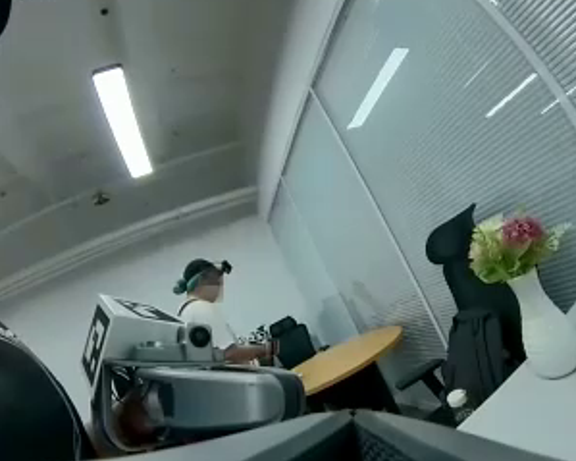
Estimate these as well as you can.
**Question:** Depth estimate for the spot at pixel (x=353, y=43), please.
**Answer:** 1.44 m

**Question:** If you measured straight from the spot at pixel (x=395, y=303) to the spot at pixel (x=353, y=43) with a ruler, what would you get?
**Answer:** 1.55 m

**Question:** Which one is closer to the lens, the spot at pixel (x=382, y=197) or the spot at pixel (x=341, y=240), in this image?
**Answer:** The spot at pixel (x=382, y=197)

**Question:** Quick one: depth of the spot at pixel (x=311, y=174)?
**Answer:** 2.32 m

